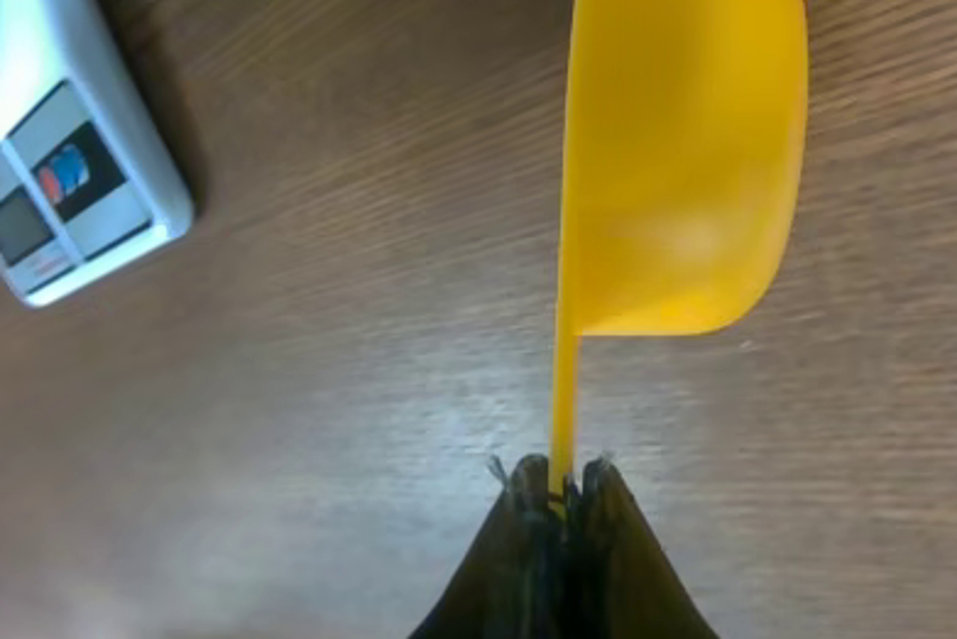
The alignment correction needed for the yellow scoop @ (688,15) in the gripper frame is 1.6 cm to the right and 4.9 cm up.
By my estimate, the yellow scoop @ (688,15) is 11.2 cm from the camera.
Only counting the approach direction, the scale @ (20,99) is forward of the fingertip plane by 20.1 cm.
